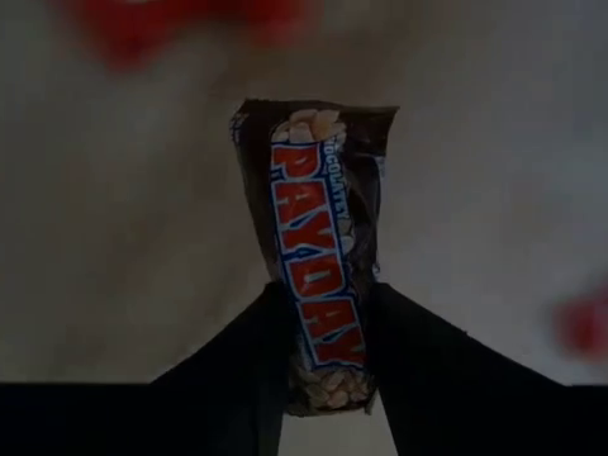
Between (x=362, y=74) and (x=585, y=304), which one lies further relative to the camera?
(x=585, y=304)

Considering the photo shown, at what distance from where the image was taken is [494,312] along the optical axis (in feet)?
0.683

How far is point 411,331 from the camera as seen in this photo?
0.254 ft

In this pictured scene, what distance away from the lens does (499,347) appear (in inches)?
8.31

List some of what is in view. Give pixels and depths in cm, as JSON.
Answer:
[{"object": "dark brown bar", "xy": [319, 202], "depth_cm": 9.1}]

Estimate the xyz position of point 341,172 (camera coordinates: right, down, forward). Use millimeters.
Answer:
(8, -12, 91)

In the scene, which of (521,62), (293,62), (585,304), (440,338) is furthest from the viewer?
(585,304)

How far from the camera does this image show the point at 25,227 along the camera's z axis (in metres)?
0.127

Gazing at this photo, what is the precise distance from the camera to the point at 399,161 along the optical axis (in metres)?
0.180

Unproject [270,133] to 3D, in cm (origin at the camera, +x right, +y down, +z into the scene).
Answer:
(-0.8, -2.1, 9.3)

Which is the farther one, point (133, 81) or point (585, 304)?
point (585, 304)

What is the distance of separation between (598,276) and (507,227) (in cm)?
7.9

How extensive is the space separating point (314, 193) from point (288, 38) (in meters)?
0.092

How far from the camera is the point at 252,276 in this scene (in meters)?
0.157

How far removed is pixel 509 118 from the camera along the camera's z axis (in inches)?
7.97

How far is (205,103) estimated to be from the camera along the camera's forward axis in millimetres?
146

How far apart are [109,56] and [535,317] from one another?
0.754 feet

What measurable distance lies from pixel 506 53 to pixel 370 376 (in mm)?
177
